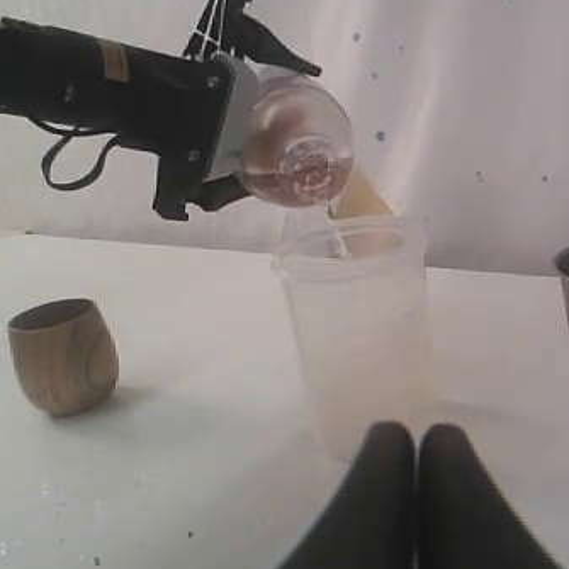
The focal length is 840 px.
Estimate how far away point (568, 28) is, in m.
0.765
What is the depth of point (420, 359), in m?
0.552
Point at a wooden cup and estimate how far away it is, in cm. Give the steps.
Location: (60, 338)
Opposite edges: (47, 304), (82, 411)
Apparent span = √((82 - 47)² + (411 - 304)²) = 113 px
True span ≈ 9.6 cm
Distance = focal length · true span / apparent span = 840 · 9.6 / 113 = 71.4 cm
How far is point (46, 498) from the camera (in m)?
0.575
